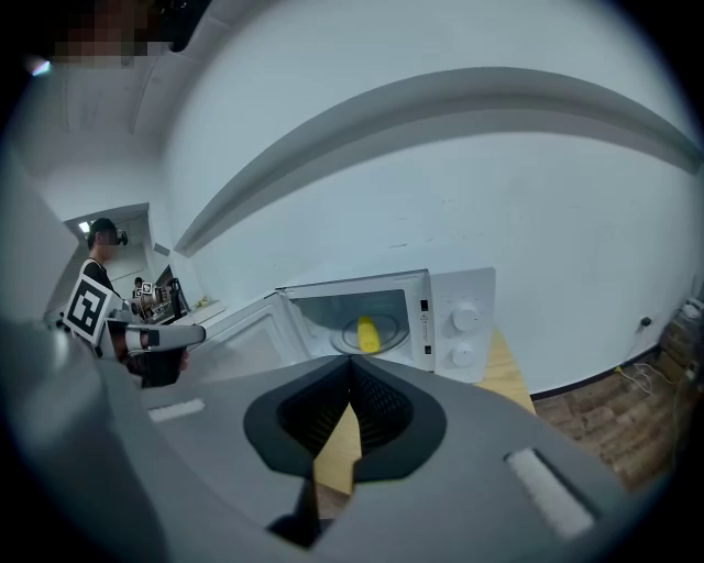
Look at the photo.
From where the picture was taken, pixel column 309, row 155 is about 61.7 centimeters away.
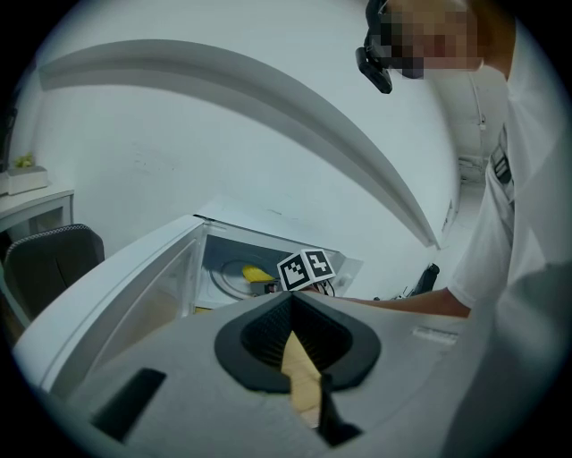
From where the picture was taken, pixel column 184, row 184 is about 46.3 centimeters away.
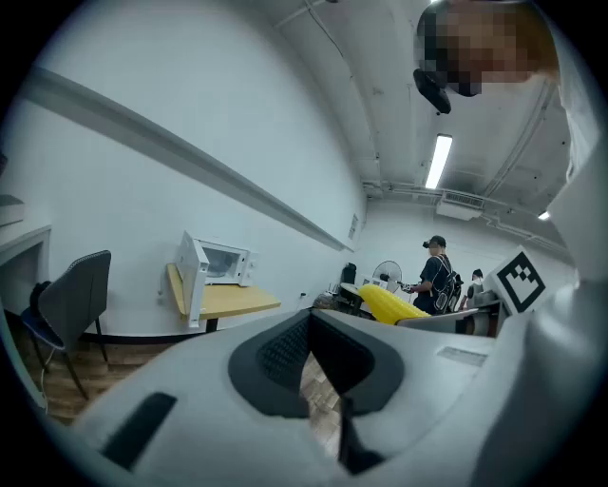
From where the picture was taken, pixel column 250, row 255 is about 91.0 centimeters away.
